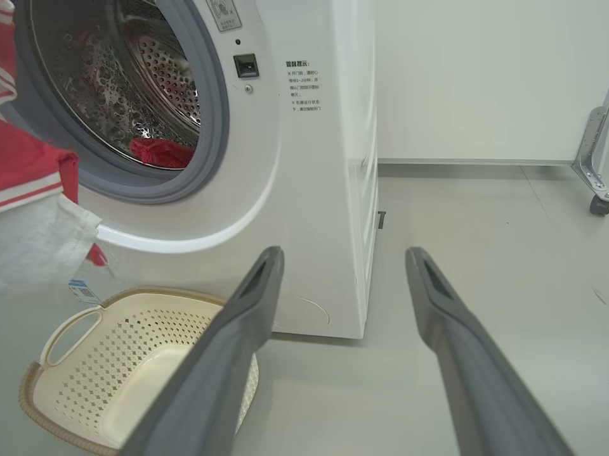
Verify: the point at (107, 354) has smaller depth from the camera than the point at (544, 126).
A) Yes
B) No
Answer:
A
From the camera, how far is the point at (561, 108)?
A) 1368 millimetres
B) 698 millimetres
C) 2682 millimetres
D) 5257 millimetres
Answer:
B
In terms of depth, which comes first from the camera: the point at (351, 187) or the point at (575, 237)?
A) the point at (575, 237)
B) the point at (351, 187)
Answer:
B
